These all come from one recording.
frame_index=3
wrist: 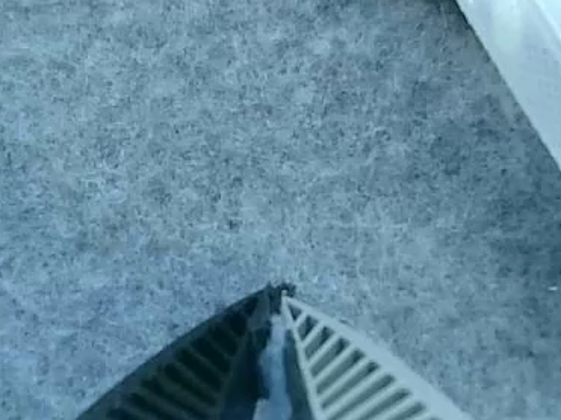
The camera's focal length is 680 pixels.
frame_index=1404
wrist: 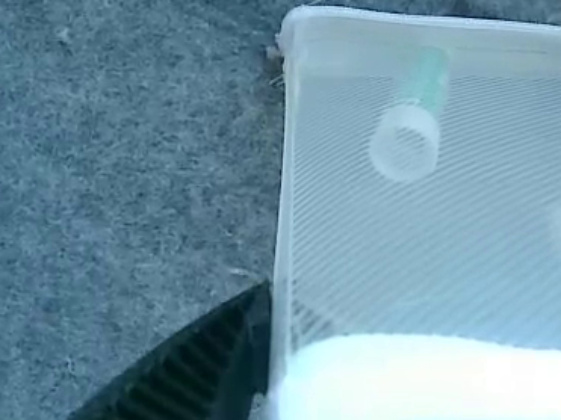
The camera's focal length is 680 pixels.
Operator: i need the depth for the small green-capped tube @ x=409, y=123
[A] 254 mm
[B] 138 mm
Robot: [A] 254 mm
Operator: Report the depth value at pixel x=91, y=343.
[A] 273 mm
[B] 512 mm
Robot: [A] 273 mm
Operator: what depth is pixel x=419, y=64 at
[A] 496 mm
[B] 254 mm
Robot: [B] 254 mm
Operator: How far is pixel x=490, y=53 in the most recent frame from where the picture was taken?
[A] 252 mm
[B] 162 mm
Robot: [A] 252 mm
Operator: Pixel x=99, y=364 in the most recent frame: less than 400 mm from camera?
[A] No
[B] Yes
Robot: [B] Yes
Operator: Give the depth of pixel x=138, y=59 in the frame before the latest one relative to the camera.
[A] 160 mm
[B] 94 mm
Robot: [A] 160 mm
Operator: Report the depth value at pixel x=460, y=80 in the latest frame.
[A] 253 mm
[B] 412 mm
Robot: [A] 253 mm
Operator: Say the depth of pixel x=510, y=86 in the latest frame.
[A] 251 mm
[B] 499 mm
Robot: [A] 251 mm
